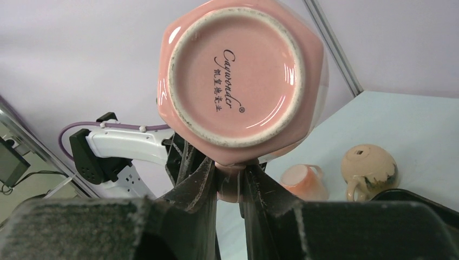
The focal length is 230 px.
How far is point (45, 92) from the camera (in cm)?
73.0
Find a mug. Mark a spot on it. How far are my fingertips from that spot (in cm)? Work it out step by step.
Where the fingertips would meet: at (230, 157), depth ≈ 14.9 cm
Mug: at (368, 165), depth ≈ 44.3 cm
Forward = object depth - fingertip depth = 44.3 - 14.9 = 29.4 cm
Right of the fingertips ≈ 26.4 cm
Down from the fingertips ≈ 4.9 cm
Distance = √(forward² + right² + down²) = √(29.4² + 26.4² + 4.9²) = 39.8 cm
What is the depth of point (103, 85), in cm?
75.0
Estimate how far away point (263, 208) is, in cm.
6.5
